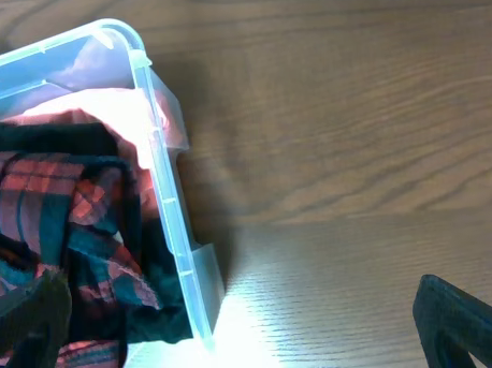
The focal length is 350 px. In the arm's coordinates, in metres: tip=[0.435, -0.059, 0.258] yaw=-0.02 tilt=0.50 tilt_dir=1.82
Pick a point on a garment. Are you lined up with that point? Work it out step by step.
Garment: pixel (9, 229)
Going straight down, the gripper lands at: (280, 220)
Offset right in the picture: about -0.176 m
Offset up in the picture: about 0.003 m
Picture right, in the arm's axes = (cos(yaw), sin(yaw)) = (cos(-0.02), sin(-0.02)) = (1.000, -0.020)
Picture up, in the arm's axes = (-sin(yaw), cos(yaw)) = (0.020, 1.000)
Move = offset right * picture right + offset up * picture up = -0.176 * (1.000, -0.020) + 0.003 * (0.020, 1.000) = (-0.176, 0.007) m
Goal = tip + move = (0.435, -0.059) + (-0.176, 0.007) = (0.259, -0.052) m
Length of the move = sqrt((-0.176)^2 + 0.007^2) = 0.176 m
Lined up (within 0.02 m)? 0.176 >= 0.02, so no
